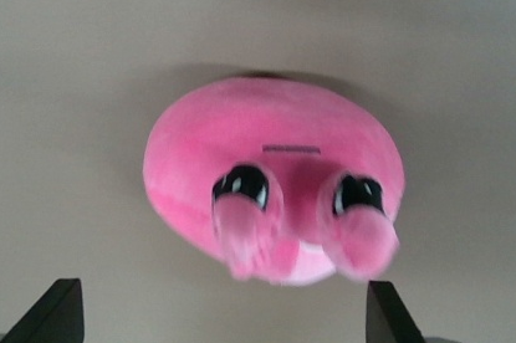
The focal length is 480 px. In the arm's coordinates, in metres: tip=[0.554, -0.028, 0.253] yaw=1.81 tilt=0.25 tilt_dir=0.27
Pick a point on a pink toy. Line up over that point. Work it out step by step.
Pink toy: at (271, 172)
Where the gripper would land: (233, 183)
Error right in the picture ≈ 0.021 m
Error up in the picture ≈ -0.002 m
Picture right, in the arm's axes = (cos(yaw), sin(yaw)) = (cos(1.81), sin(1.81)) = (-0.237, 0.972)
Picture up, in the arm's axes = (-sin(yaw), cos(yaw)) = (-0.972, -0.237)
Move = error right · picture right + error up · picture up = 0.021 · (-0.237, 0.972) + (-0.002) · (-0.972, -0.237) = (-0.003, 0.021) m
Target = tip + move = (0.554, -0.028) + (-0.003, 0.021) = (0.551, -0.007) m
Length of the move = √((-0.003)² + 0.021²) = 0.021 m
Already lined up (within 0.02 m)? 0.021 ≥ 0.02, so no
